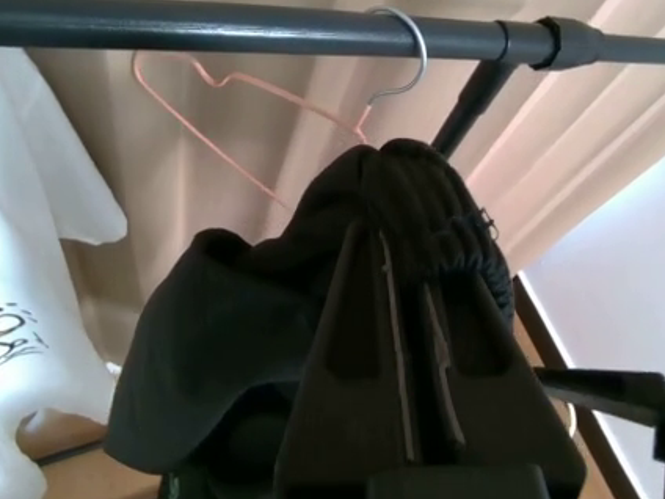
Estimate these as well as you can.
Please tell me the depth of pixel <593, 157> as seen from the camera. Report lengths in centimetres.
108.6

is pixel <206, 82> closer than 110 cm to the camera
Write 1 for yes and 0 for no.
1

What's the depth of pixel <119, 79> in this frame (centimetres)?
47.4

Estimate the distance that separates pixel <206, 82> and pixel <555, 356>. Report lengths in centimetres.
142.0

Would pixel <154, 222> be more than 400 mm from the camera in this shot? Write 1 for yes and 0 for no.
1

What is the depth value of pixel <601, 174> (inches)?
46.6

